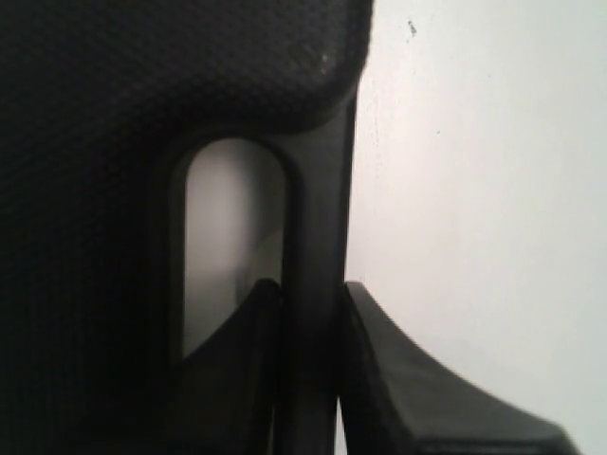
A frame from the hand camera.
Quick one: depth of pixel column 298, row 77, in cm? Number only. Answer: 8.6
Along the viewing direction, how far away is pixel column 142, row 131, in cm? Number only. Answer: 8.7
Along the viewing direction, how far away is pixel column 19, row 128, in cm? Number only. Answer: 8.3
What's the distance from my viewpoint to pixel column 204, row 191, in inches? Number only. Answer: 5.3
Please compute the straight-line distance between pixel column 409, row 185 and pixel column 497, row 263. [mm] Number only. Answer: 41
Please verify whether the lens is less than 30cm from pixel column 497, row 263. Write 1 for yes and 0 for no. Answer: 1
